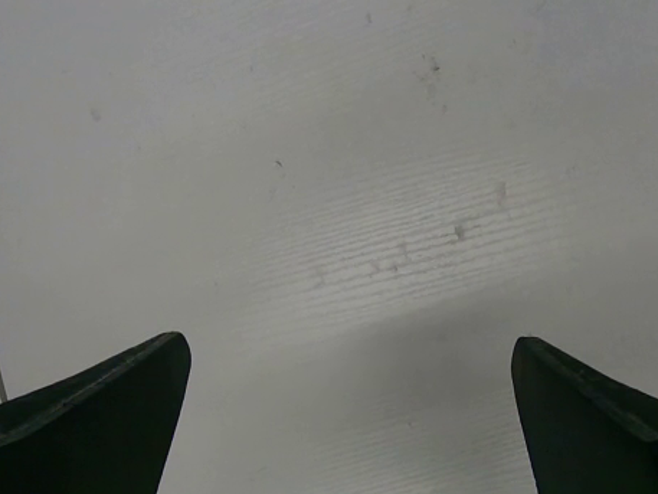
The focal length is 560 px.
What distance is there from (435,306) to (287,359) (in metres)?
0.08

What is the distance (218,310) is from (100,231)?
8.5 cm

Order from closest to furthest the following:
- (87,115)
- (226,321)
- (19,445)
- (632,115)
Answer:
(19,445) < (632,115) < (226,321) < (87,115)

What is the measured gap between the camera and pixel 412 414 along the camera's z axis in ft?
0.93

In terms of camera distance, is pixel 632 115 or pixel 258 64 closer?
pixel 632 115

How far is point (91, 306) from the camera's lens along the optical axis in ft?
1.08

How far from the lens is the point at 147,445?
0.13 meters

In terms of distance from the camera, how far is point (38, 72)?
1.140ft

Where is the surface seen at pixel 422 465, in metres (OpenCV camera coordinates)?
(0.048, 0.113, 0.281)

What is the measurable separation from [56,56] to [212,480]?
10.21 inches

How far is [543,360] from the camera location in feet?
0.39

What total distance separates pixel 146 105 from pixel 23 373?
17.2cm

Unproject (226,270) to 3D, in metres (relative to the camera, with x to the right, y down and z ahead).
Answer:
(-0.055, 0.013, 0.312)

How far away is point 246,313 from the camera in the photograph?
308 millimetres

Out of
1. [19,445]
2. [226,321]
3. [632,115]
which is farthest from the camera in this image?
[226,321]

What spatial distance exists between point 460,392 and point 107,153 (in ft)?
0.78

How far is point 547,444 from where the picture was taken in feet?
0.38

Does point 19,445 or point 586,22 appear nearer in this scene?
point 19,445

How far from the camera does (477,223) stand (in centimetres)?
28.3

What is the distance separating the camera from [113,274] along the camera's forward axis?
328mm

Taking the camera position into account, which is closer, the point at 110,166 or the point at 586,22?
the point at 586,22

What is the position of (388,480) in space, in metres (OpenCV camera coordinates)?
(0.031, 0.122, 0.284)

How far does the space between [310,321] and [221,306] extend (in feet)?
0.17
